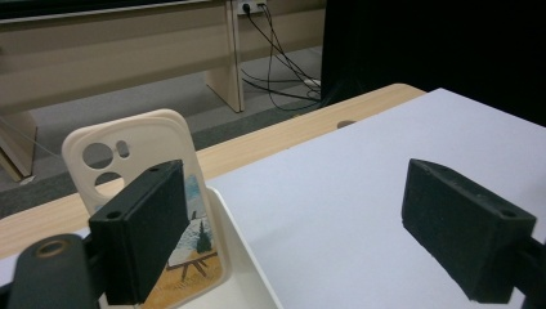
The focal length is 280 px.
Q: Distance from camera to the spot at (68, 117) minus distance to the spot at (83, 219): what is it?
A: 149.5 centimetres.
Q: Distance from camera to the spot at (470, 95) minus distance to the spot at (153, 162): what is it?
A: 84.6 centimetres.
Q: Distance from camera to the spot at (137, 76) minus distance to the spot at (128, 207): what is it?
A: 136.7 centimetres.
